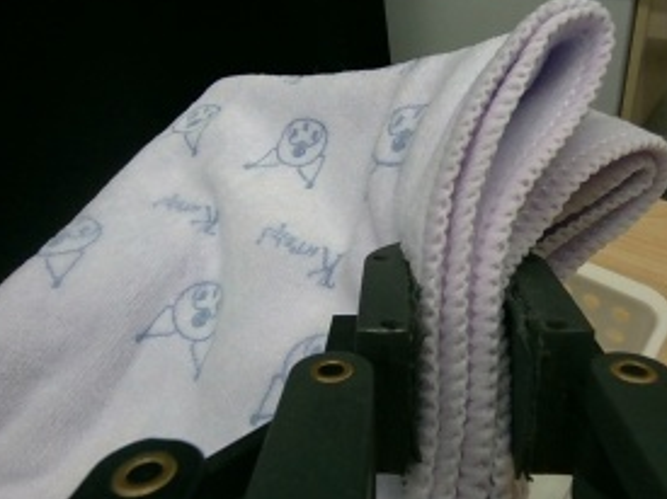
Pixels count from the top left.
1. Quick one: depth of the point at (646, 95) in mm? Tell me briefly.
It's 1304 mm away.
2. Who's farther from the camera here, the point at (144, 107) or the point at (117, 366)? Tell me briefly.
The point at (144, 107) lies farther out.
3. Which is nearer to the camera, would you say: the point at (418, 231) or the point at (335, 54)? Tell me briefly.
The point at (418, 231) is in front.
4. How far into the scene is the point at (90, 415), counting from the camera in mm? Tell me briefly.
It's roughly 123 mm from the lens.
5. How far is the point at (646, 95) away from the point at (294, 325) in mm? Tell me briefly.
That's roughly 1524 mm.
6. how far away is the point at (294, 325) from the camera in this shot
In mm, please. Tell me briefly.
Maybe 105 mm.
